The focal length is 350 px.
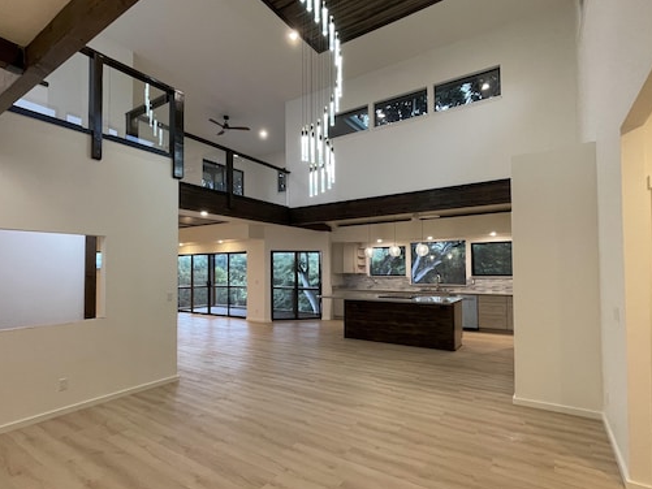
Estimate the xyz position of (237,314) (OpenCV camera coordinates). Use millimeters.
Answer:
(-2904, 2319, 11253)

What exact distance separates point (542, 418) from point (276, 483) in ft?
8.95

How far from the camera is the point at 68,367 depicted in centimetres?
370

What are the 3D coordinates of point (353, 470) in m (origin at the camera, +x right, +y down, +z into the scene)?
(0.21, 1.71, 2.54)

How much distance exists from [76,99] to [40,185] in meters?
1.77

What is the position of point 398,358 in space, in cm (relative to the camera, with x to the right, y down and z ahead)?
(124, 196, 582)

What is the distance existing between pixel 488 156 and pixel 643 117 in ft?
14.6

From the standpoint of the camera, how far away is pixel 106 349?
4045 millimetres

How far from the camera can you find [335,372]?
5048 millimetres

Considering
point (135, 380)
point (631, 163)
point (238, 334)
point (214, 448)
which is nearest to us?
point (631, 163)

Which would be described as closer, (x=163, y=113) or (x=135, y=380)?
(x=135, y=380)

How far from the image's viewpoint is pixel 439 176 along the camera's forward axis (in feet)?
22.7

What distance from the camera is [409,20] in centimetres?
623

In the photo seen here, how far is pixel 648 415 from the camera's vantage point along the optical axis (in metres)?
2.27

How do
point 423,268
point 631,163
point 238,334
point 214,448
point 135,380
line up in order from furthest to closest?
point 423,268 → point 238,334 → point 135,380 → point 214,448 → point 631,163

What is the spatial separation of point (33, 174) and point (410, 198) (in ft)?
19.5

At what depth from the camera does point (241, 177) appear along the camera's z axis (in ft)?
27.3

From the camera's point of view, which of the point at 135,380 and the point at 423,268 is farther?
the point at 423,268

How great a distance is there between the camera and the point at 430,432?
3.12 metres

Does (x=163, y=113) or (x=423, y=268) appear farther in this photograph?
(x=423, y=268)

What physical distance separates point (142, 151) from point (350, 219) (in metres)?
4.54

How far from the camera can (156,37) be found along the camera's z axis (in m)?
6.31

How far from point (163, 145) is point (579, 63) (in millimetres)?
6163
